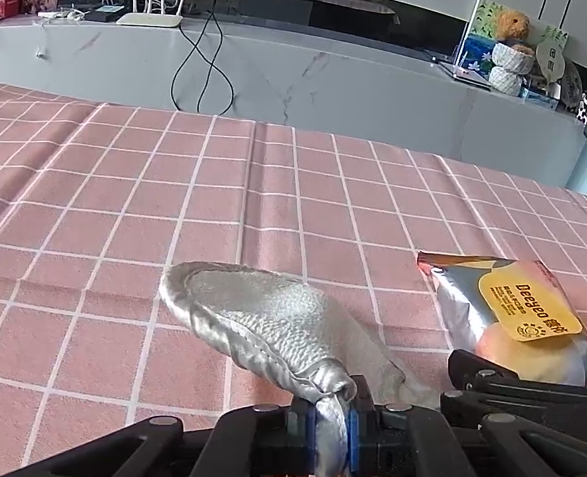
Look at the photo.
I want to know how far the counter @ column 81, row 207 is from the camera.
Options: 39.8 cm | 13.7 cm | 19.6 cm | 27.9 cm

27.9 cm

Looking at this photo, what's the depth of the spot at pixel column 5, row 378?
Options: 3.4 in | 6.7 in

6.7 in

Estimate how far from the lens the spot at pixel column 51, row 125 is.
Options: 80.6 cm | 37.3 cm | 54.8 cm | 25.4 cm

37.3 cm

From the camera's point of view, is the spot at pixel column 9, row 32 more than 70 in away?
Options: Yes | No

No

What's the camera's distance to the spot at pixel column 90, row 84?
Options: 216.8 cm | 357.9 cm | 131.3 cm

131.3 cm

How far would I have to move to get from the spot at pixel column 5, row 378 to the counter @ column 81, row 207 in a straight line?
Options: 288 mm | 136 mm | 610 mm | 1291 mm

136 mm

